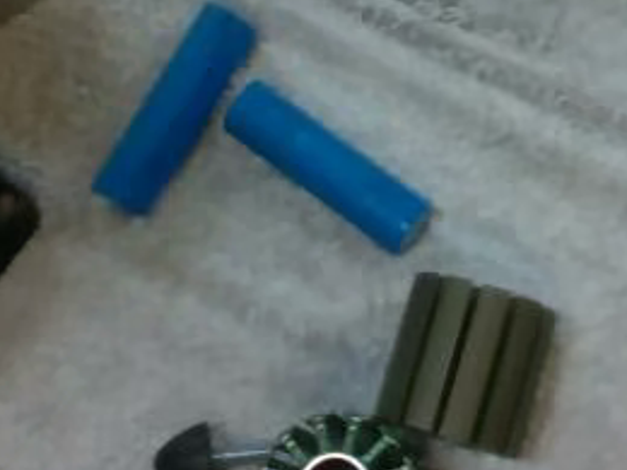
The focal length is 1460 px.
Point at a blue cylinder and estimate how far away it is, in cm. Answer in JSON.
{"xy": [264, 119], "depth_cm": 42.1}
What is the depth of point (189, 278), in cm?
42.5
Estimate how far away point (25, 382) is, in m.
0.423
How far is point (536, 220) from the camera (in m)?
0.418
